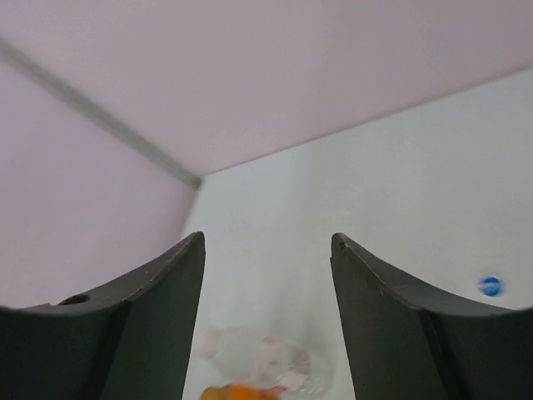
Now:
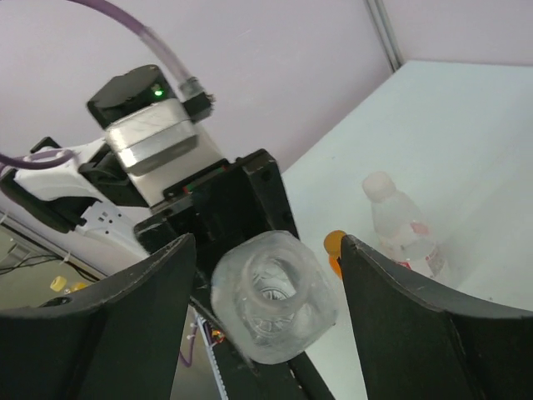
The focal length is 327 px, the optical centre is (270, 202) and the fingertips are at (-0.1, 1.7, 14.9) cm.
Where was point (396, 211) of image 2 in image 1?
[238, 345]
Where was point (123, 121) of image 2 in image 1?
out of view
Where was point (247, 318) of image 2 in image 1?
out of view
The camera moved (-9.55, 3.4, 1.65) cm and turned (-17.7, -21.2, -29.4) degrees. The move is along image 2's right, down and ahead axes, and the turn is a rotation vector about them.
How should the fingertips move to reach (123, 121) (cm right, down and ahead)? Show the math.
In image 1: out of view, so can't triangulate
Estimated depth ~ 17.3 cm
Right of the camera = (x - centre x) * depth / focal length = (123 - 270) * 17.3 / 327 = -7.8 cm
Down from the camera = (y - centre y) * depth / focal length = (121 - 202) * 17.3 / 327 = -4.3 cm
From the fingertips = (right, down, depth) - fingertips = (-7.8, -4.3, 17.3) - (-0.1, 1.7, 14.9) = (-7.7, -6.0, 2.4) cm
If I closed now, would that point be between the fingertips? no
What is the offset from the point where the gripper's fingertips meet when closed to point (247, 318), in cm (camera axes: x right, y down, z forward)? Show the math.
In image 1: out of view, so can't triangulate
Estimated depth ~ 16.7 cm
Right of the camera = (x - centre x) * depth / focal length = (247 - 270) * 16.7 / 327 = -1.2 cm
Down from the camera = (y - centre y) * depth / focal length = (318 - 202) * 16.7 / 327 = 5.9 cm
From the fingertips = (right, down, depth) - fingertips = (-1.2, 5.9, 16.7) - (-0.1, 1.7, 14.9) = (-1.1, 4.2, 1.8) cm
If I closed now, would that point be between the fingertips? no
